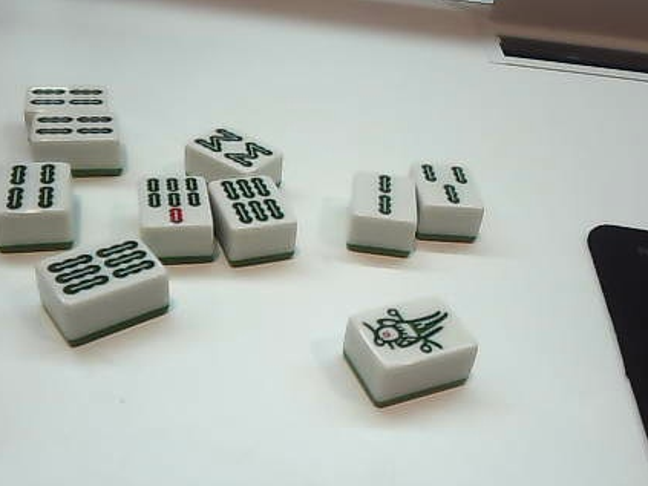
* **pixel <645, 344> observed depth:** 30.9 centimeters
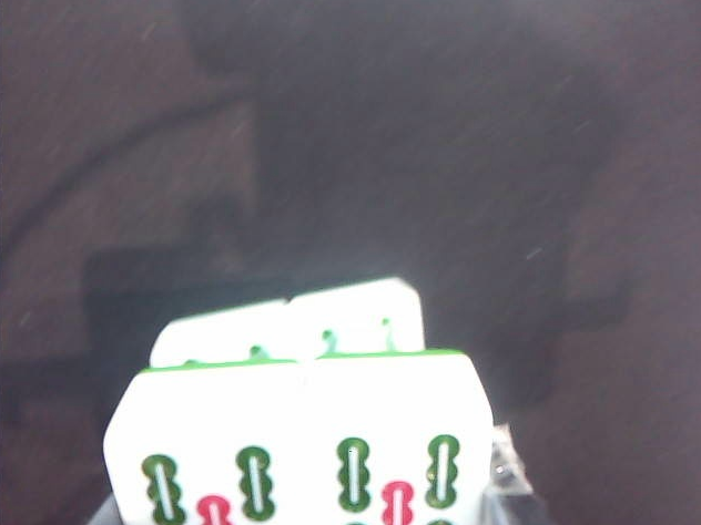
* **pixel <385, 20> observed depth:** 13.8 centimeters
